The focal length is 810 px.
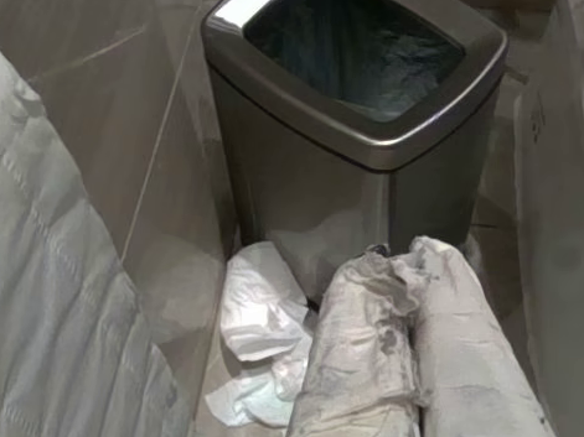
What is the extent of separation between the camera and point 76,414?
0.254 meters

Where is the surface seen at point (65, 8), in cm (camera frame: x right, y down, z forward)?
(-12.4, -11.5, 47.0)

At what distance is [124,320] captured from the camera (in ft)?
0.967

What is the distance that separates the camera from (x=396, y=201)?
0.652 metres

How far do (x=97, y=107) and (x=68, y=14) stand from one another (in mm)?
65

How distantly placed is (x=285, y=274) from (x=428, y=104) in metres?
0.274

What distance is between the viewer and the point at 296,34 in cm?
74.6

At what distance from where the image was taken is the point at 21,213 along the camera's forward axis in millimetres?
224

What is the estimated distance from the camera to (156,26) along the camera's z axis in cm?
63.6

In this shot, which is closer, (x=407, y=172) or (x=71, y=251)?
(x=71, y=251)

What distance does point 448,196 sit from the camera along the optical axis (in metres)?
0.722

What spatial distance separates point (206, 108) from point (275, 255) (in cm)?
16.3

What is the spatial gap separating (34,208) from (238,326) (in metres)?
0.599

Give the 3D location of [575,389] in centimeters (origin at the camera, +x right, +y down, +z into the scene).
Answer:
(24.3, 14.5, 66.6)

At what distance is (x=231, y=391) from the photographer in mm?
787

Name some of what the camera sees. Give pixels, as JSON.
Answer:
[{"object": "steel-rimmed waste bin", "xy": [351, 92]}]
